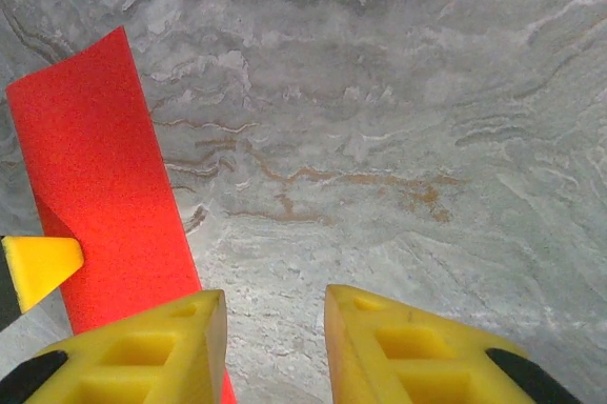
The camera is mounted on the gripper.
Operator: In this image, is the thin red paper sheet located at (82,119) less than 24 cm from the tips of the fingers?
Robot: yes
